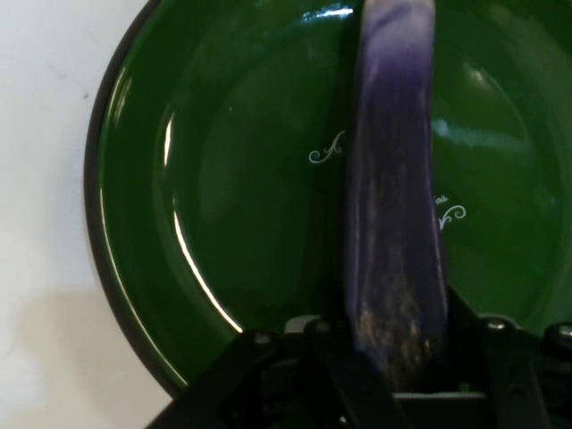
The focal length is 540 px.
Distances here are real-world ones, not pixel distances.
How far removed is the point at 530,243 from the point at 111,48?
0.198 metres

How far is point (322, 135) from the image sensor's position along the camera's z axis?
23.2cm

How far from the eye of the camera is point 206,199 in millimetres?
223

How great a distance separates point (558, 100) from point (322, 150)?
10.4 centimetres

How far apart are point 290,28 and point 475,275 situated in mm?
131

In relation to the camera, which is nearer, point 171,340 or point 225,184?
point 171,340

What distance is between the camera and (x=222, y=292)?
21.6 cm

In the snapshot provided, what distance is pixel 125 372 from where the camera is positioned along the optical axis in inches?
8.33

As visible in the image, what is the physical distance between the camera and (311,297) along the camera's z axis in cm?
21.9

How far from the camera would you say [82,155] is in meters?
0.227

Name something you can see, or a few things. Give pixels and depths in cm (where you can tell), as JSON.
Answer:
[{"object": "green plate", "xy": [241, 224], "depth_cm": 22.2}, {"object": "eggplant", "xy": [392, 206]}]

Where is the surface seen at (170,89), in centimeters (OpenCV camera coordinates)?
(-4.7, -5.0, 21.9)

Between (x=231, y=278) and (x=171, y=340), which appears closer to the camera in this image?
(x=171, y=340)

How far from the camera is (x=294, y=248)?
0.222 meters

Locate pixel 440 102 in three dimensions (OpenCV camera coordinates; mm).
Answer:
(67, -49, 239)

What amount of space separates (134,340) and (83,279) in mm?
48

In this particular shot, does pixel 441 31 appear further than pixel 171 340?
Yes

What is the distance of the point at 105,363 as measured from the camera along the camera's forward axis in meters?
0.212
